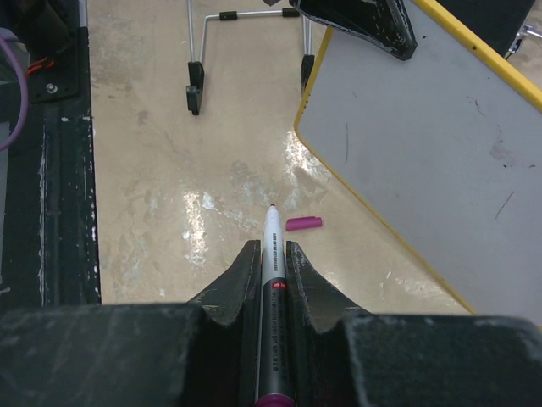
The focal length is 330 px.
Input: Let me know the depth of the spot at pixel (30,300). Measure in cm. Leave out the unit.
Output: 37.3
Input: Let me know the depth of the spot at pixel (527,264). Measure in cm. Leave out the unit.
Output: 25.6
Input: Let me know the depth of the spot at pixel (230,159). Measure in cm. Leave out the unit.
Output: 42.5
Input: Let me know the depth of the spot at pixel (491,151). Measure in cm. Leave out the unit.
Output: 21.6
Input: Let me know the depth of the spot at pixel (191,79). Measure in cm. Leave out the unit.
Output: 43.4
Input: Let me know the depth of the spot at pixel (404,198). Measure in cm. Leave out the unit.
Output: 30.3
